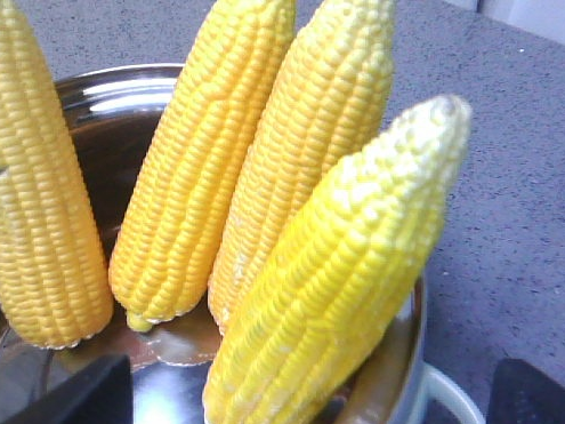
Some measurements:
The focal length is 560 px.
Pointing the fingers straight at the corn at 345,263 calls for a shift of 0.7 centimetres to the right and 1.3 centimetres up.
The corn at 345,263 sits 15.8 centimetres from the camera.
